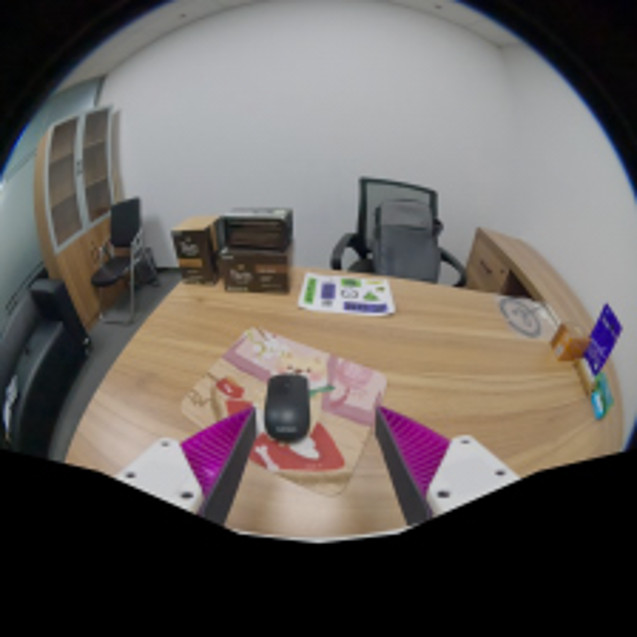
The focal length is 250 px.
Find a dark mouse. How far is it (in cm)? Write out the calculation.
Position in the image: (285, 413)
Opposite edges: (265, 409), (308, 409)
Span in the image = 308 - 265 = 43 px
True span ~ 5.4 cm
Distance from the camera = focal length * true span / span in the image = 250 * 5.4 / 43 = 31.4 cm
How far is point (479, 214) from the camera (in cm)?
138.3
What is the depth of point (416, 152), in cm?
123.2
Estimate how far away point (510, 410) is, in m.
0.311
